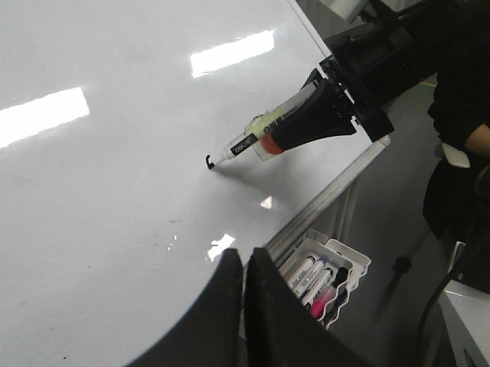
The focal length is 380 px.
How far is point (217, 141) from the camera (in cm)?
39.8
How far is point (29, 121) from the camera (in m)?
0.289
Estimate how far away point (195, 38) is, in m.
0.444
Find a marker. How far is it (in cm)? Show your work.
Pixel: (264, 124)
Endpoints: (207, 165), (315, 87)
Span in the image = sqrt((315 - 207)^2 + (165 - 87)^2) = 133 px
Actual span ≈ 12.9 cm
Depth = focal length * actual span / span in the image = 380 * 12.9 / 133 = 36.9 cm
